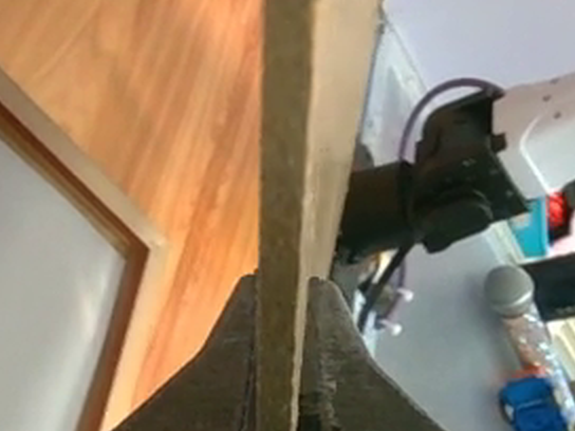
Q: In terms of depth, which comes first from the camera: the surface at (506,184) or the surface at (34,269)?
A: That's the surface at (34,269).
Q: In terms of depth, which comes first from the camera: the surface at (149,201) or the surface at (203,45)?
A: That's the surface at (149,201).
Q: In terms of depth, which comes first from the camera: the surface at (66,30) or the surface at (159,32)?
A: That's the surface at (66,30).
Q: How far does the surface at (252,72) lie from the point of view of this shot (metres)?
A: Approximately 0.635 meters.
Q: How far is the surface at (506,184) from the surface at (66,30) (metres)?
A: I get 0.300 meters.
